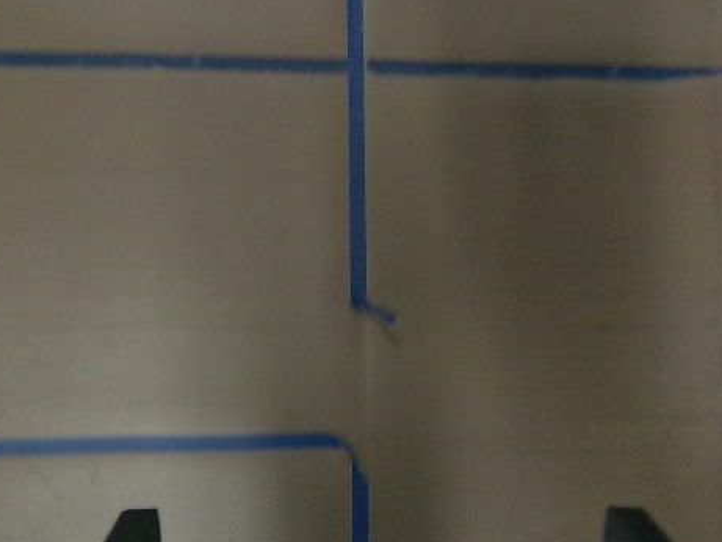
Input: Depth to the point at column 519, row 257, please. [centimetres]
Output: It's roughly 46.0 cm from the lens.
Input: Determine the distance from the point at column 99, row 464 to the point at column 458, row 174. [centimetres]
Output: Looks like 27.9 cm.
Input: I'd like the distance from the camera to the point at column 458, row 174. [centimetres]
Output: Estimated at 45.5 cm.
Input: I'm checking: the point at column 315, row 36 further than 100 cm from the camera?
Output: No.
Input: Check whether the distance from the camera to the point at column 603, row 72 is below 25 cm.
Output: No.
Input: the depth at the point at column 433, row 113 in centimetres?
Output: 45.4 cm or so.
Input: How far off is the point at column 99, row 464 from whoever took this picture in centimetres?
Output: I'd estimate 42.7 cm.
